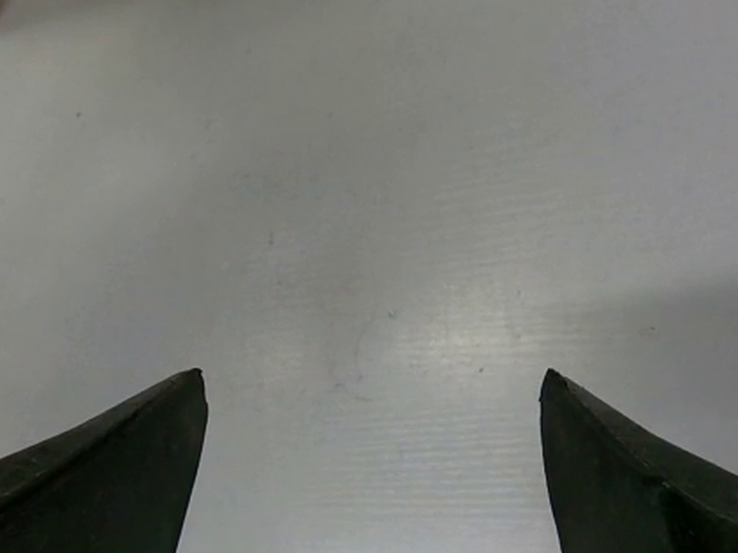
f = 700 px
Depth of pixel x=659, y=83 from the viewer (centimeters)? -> 25.1
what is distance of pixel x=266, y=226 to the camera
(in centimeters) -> 32.4
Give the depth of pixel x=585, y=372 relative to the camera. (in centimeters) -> 24.0
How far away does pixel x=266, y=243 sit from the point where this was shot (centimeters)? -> 32.2
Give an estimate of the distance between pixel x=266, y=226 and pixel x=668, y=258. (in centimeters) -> 17.6
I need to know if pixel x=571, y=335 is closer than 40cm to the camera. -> yes
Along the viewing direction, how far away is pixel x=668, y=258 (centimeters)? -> 23.5
